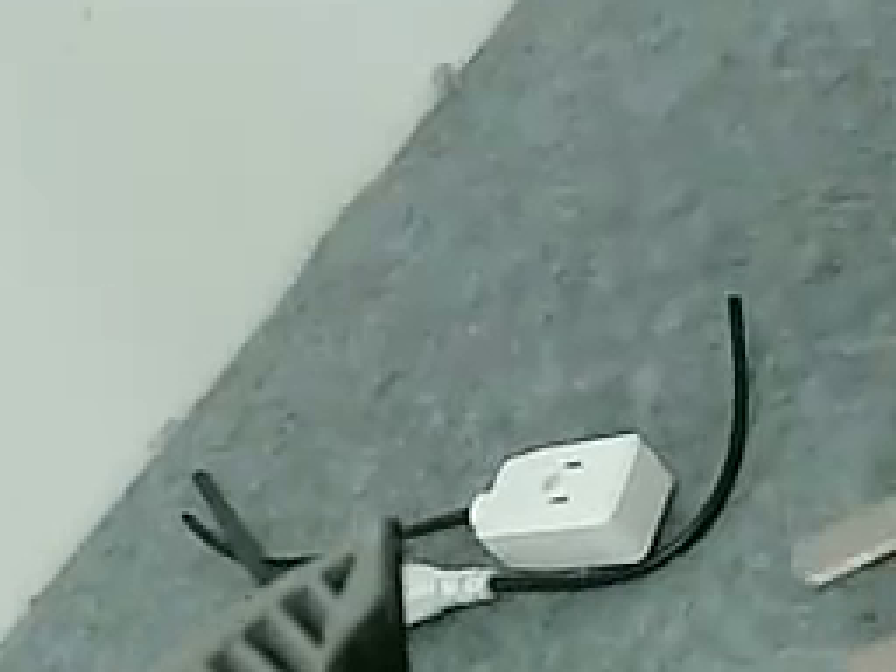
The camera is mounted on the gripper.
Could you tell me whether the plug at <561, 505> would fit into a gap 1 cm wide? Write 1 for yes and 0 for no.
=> 0
